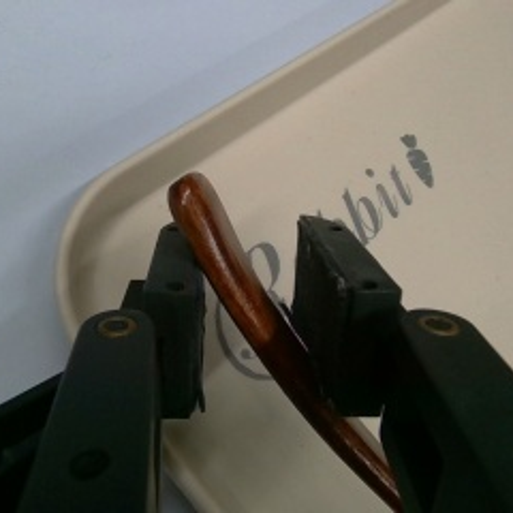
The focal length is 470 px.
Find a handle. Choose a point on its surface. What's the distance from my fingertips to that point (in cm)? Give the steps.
Where the fingertips would meet: at (261, 264), depth ≈ 11.2 cm
Handle: at (221, 251), depth ≈ 8.8 cm
Ahead = object depth - fingertip depth = 8.8 - 11.2 = -2.4 cm
Right of the fingertips ≈ -1.0 cm
Down from the fingertips ≈ -0.3 cm
Straight-line distance = √(ahead² + right² + down²) = √((-2.4)² + (-1.0)² + (-0.3)²) = 2.6 cm
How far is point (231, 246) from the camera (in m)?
0.089
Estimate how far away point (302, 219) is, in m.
0.101
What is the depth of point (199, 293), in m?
0.084
